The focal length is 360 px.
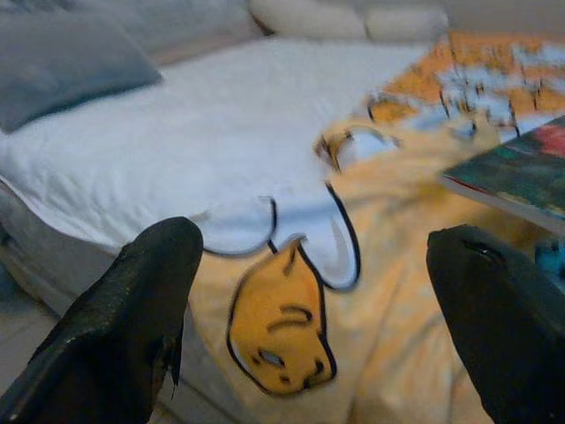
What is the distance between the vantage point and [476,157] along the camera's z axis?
0.34 metres

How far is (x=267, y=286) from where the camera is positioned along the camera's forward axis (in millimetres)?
370

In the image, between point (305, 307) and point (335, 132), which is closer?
point (305, 307)

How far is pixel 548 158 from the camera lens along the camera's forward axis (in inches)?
12.34

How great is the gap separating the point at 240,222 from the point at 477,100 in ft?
1.86

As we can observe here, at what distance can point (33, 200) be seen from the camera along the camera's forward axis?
2.107 ft

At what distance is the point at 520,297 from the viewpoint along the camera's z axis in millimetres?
65

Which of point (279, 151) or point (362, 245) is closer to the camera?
point (362, 245)

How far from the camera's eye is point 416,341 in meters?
0.30

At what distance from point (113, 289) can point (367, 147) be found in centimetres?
45.1

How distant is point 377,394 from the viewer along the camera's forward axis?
0.30 m

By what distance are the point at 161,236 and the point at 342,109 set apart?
2.381 ft

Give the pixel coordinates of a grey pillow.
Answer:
(71, 61)

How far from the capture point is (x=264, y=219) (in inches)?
16.44

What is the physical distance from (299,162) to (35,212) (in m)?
0.46

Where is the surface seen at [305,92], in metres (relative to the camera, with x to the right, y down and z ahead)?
(0.052, -0.296, 0.866)

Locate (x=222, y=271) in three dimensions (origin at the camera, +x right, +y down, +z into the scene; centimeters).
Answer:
(-6.8, 6.2, 39.5)

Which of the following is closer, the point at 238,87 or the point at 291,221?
the point at 291,221
